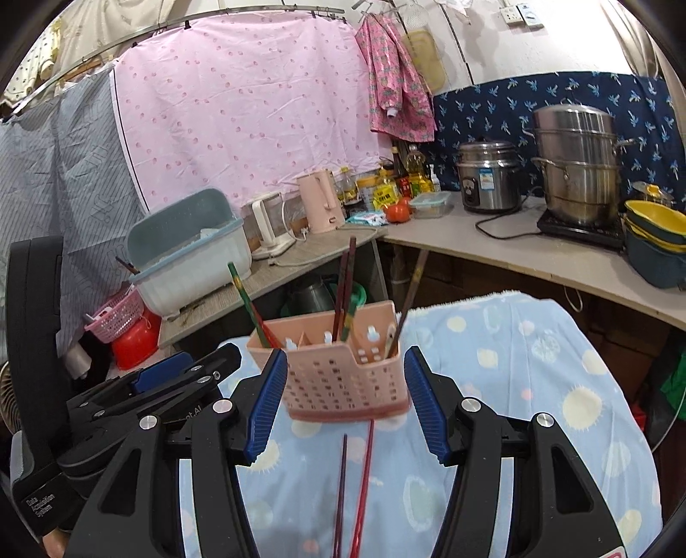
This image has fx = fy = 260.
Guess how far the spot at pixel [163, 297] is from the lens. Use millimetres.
659 mm

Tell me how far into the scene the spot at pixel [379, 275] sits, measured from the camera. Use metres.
1.007 m

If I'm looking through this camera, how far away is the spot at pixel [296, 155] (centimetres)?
103.3 cm

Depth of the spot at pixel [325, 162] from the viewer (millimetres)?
1127 mm

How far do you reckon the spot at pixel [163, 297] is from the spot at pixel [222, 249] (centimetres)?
23.9 cm

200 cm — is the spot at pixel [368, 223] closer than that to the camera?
yes

